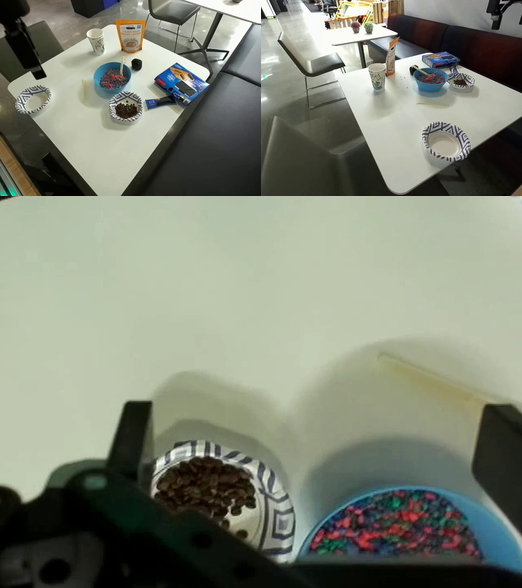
Q1. What's the camera's distance to the bowl at (500, 542) in centimeters? Number only.
A1. 50.7

Q2. Given 20 cm, is the point at (48, 264) nearer the camera than that?
A2. no

Q3. So how far away from us is the point at (8, 480) in this picture in centimeters? Number only.
A3. 52.4

Q4. How far is the point at (370, 496) from where the picture was taken in centimeters? Number only.
A4. 49.3

Q5. In this picture, how far from the camera is the point at (199, 199) in centimeters? Number only.
A5. 45.8

Q6. How far into the scene is the point at (221, 382), counting from the camera in centimeters? Number only.
A6. 50.0

Q7. Determine the distance from the point at (316, 264) to the bowl at (500, 542). Measure in centimeters. Number only.
A7. 26.5

